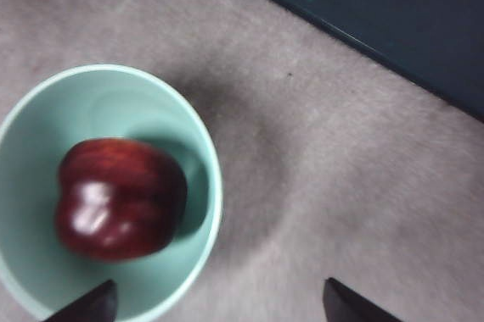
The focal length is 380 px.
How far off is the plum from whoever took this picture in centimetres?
17.2
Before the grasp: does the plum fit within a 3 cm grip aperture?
no
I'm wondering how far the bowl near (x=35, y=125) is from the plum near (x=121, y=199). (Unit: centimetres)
6.7
